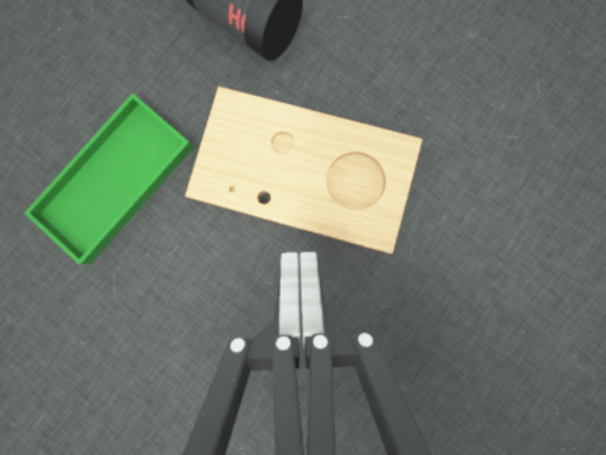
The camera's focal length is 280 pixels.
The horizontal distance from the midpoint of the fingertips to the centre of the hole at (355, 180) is 0.06 metres.
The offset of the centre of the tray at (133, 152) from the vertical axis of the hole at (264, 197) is 0.11 metres.
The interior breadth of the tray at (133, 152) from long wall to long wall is 0.05 metres.
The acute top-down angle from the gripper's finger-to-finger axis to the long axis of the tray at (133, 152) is 47°.
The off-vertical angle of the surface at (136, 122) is 90°.
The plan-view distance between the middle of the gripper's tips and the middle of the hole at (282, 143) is 0.08 metres.
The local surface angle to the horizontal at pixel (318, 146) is 0°.
